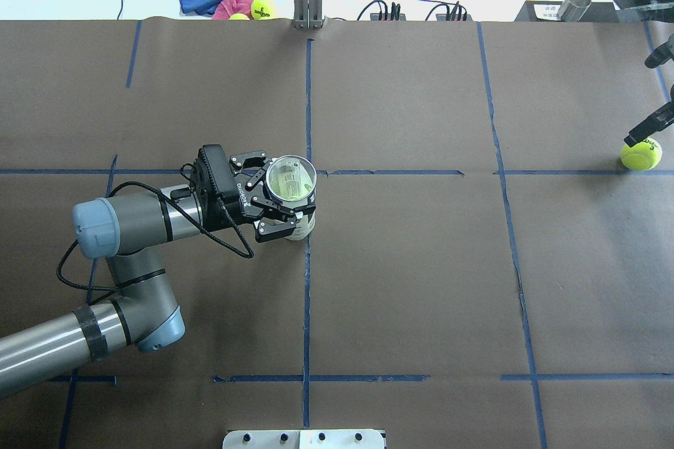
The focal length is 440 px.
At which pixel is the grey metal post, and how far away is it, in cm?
(307, 14), 99.1 cm
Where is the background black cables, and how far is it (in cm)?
(395, 14), 110.6 cm
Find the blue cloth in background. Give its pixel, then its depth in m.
(188, 7), 1.176 m
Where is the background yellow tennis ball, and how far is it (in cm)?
(259, 9), 112.2 cm
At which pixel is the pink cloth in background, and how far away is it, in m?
(227, 8), 1.159 m
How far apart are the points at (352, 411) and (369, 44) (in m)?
0.794
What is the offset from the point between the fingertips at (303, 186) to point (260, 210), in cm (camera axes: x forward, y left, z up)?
-5.5, 6.2, -4.1
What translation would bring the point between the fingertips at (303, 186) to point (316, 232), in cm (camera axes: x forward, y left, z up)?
15.2, -2.0, -7.8
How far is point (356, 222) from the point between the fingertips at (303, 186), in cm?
19.5
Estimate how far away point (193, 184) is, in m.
0.584
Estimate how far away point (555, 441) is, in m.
0.728
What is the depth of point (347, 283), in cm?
81.7
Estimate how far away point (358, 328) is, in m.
0.790
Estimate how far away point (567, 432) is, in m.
0.731
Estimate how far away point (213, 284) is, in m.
0.817
